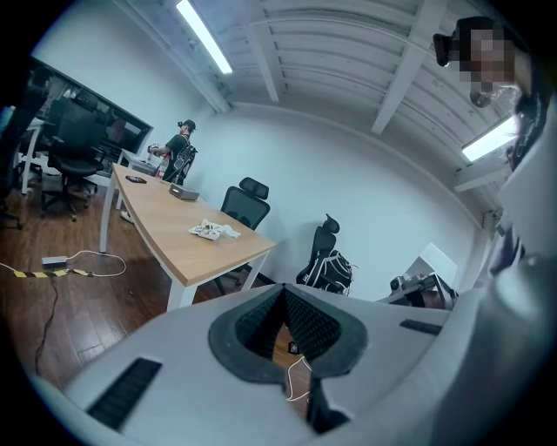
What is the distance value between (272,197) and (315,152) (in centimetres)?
93.8

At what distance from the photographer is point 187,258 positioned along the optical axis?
11.78 inches

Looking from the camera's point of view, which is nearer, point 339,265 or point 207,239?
point 207,239

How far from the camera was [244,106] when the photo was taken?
2129mm

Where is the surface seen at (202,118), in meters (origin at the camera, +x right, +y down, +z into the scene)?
(-1.785, -2.352, 2.279)

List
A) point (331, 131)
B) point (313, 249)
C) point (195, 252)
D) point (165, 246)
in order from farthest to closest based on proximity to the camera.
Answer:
1. point (331, 131)
2. point (313, 249)
3. point (195, 252)
4. point (165, 246)

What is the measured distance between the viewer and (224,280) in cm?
139.4

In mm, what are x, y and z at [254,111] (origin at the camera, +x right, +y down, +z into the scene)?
(-502, -2126, 2081)

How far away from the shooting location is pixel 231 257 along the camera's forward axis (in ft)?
1.455

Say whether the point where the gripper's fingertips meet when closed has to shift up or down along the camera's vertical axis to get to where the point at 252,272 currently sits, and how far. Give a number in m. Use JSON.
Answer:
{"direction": "down", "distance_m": 0.346}

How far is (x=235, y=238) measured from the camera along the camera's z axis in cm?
66.0

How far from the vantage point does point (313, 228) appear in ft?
5.783

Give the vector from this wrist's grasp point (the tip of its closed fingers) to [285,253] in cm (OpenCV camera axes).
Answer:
(5.5, 41.5, 171.1)

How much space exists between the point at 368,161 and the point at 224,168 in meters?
2.316

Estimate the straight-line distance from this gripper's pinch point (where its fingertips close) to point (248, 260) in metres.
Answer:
0.494

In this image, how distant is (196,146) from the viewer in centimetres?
230.1

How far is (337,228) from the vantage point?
5.081 feet

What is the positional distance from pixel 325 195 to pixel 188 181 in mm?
2576

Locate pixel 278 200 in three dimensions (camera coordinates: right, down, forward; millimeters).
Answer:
(-36, -291, 1882)

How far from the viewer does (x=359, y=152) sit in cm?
165.8

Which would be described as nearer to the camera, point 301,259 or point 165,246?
point 165,246

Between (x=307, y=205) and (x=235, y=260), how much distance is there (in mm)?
1499

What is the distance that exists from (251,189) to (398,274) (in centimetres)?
234.2

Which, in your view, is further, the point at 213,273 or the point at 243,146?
the point at 243,146

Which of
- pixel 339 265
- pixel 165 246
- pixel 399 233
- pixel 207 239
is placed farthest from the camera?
pixel 399 233

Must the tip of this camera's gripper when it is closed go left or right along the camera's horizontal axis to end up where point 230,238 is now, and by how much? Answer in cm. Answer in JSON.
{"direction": "left", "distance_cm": 25.8}

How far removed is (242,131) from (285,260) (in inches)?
92.68
